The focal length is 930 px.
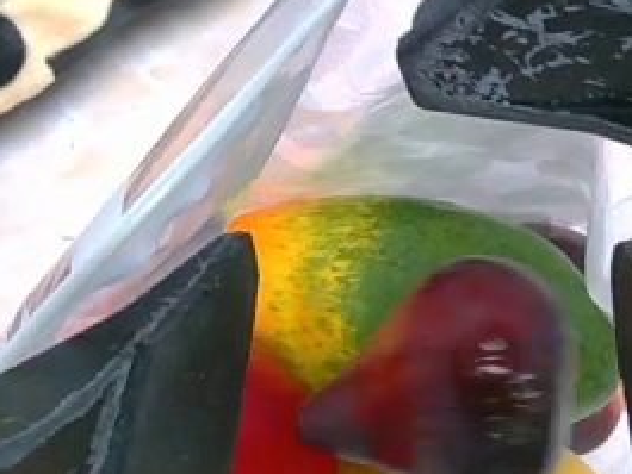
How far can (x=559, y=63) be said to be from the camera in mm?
120

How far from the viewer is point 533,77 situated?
4.87 inches

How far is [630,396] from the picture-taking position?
5.20 inches

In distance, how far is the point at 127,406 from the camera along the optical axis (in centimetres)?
9.5

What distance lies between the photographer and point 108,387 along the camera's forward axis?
93mm

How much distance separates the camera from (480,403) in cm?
17.2

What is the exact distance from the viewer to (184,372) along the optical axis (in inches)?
4.49

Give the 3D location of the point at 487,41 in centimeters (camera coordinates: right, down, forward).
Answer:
(2.3, -2.7, 12.3)

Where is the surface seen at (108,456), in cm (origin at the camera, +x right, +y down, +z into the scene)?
(-1.9, 2.0, 9.0)

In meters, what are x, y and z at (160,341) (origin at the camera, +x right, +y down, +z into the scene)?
(-0.017, 0.011, 0.106)

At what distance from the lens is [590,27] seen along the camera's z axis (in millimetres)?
113

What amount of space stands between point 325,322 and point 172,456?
115 mm

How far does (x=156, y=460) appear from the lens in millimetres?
104
